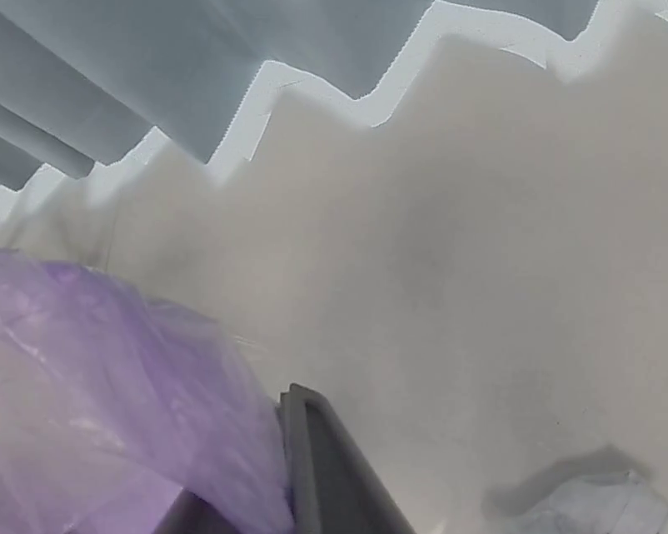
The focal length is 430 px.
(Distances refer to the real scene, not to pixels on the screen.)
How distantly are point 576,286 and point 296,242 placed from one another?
256 mm

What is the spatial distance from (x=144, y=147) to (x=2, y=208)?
43.6cm

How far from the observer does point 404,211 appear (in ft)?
1.294

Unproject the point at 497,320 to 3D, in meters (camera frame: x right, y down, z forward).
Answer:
(0.130, 0.044, 0.340)

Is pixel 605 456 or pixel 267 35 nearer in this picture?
pixel 605 456

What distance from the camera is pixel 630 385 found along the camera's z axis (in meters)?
0.287

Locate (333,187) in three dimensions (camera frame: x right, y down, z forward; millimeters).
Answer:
(0, -80, 430)

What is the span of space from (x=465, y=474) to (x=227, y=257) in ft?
1.012

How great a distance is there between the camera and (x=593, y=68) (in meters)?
0.345

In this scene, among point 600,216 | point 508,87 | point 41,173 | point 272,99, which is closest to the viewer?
point 600,216

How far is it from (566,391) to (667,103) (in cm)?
25.6

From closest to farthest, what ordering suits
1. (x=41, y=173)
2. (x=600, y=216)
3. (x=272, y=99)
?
(x=600, y=216), (x=272, y=99), (x=41, y=173)

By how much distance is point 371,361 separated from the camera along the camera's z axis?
37.3cm

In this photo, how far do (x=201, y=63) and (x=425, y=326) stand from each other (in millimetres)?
341

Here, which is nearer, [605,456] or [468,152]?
[605,456]

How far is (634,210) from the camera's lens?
0.311 m

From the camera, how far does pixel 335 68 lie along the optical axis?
1.234 feet

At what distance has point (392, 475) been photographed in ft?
1.119

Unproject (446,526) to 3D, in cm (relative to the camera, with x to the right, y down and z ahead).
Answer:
(8.8, 20.0, 31.4)

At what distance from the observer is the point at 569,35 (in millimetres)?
323

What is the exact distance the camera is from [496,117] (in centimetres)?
37.7

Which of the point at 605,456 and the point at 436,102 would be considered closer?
the point at 605,456

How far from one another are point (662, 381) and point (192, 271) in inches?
17.77
